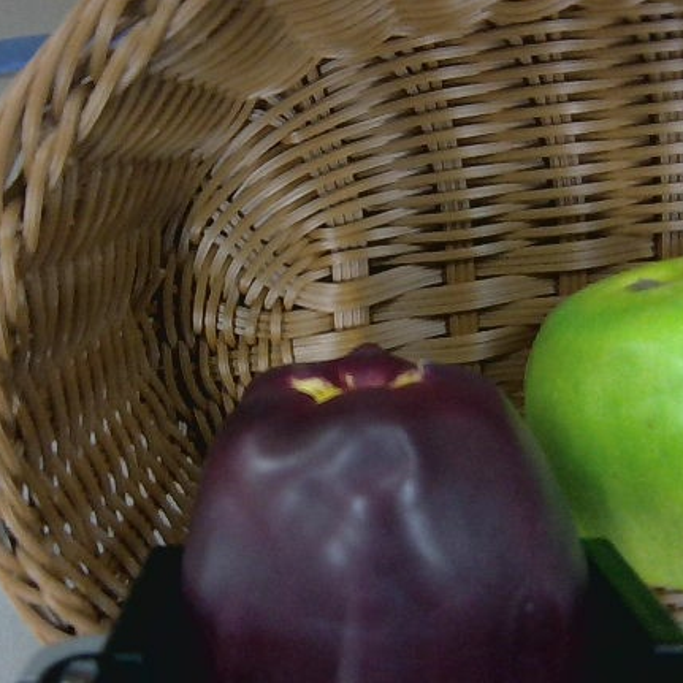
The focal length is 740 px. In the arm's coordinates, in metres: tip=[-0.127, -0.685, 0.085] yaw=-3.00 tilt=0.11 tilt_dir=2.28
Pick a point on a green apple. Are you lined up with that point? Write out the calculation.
Green apple: pixel (675, 374)
Going straight down, the gripper lands at: (376, 568)
Error right in the image ~ 0.071 m
Error up in the image ~ 0.036 m
Image right, in the arm's axes = (cos(yaw), sin(yaw)) = (cos(-3.00), sin(-3.00)) = (-0.990, -0.141)
Image up, in the arm's axes = (-sin(yaw), cos(yaw)) = (0.141, -0.990)
Move = error right * image right + error up * image up = 0.071 * (-0.990, -0.141) + 0.036 * (0.141, -0.990) = (-0.065, -0.046) m
Goal = tip + move = (-0.127, -0.685) + (-0.065, -0.046) = (-0.192, -0.731) m
Length of the move = sqrt((-0.065)**2 + (-0.046)**2) = 0.080 m
Lined up (within 0.02 m)? 0.080 >= 0.02, so no
